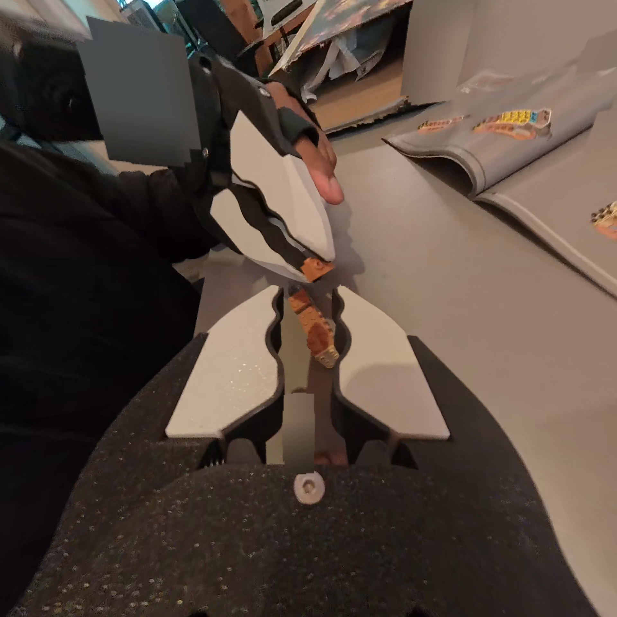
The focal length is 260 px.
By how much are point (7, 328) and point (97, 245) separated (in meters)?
0.110

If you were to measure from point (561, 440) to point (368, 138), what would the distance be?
36.2 centimetres

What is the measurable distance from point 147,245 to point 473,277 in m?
0.348

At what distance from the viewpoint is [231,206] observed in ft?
0.541

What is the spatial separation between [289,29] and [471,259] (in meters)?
1.766

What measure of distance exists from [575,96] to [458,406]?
268 mm

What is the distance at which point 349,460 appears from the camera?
172 millimetres

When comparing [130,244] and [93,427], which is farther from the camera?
[130,244]

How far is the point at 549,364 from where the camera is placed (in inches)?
5.94

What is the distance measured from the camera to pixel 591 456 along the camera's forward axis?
127 mm

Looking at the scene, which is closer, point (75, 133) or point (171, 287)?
point (75, 133)

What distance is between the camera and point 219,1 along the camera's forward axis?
1959mm

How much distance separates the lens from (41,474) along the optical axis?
0.532ft

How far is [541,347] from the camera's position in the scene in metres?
0.156

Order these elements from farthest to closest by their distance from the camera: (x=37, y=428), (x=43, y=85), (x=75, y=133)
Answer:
(x=37, y=428) → (x=75, y=133) → (x=43, y=85)

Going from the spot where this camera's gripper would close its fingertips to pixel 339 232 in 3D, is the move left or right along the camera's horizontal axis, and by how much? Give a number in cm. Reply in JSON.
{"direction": "right", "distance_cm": 3.4}

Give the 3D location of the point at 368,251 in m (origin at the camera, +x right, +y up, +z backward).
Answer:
(0.058, 0.055, -0.251)

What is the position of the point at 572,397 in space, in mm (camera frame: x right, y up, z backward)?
(143, -48, -140)

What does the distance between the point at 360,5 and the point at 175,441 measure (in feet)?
1.843

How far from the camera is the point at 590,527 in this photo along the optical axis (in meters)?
0.117

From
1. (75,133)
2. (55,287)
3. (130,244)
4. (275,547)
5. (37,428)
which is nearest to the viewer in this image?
(275,547)

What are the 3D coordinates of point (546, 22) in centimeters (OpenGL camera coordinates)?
(27.1, 32.5, -29.5)

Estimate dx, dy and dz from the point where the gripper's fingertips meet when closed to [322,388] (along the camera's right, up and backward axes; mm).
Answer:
(12, -73, -62)

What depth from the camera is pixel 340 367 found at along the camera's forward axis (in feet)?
0.265

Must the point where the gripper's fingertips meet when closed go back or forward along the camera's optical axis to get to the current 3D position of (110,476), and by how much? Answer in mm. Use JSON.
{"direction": "back", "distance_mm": 90}

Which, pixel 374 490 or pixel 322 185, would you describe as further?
pixel 322 185

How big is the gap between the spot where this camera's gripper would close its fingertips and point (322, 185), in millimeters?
61
